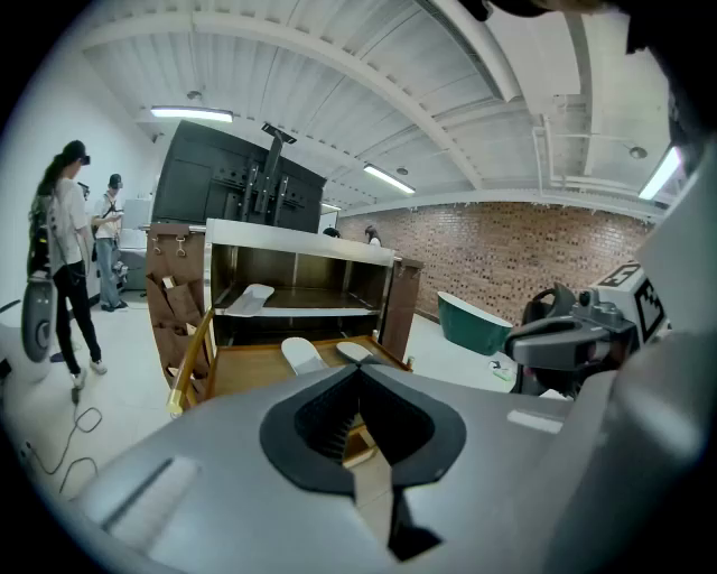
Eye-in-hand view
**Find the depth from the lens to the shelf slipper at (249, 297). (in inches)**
24.5 inches

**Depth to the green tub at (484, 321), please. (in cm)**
201.2 centimetres

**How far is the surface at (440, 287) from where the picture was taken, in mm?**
3236 millimetres

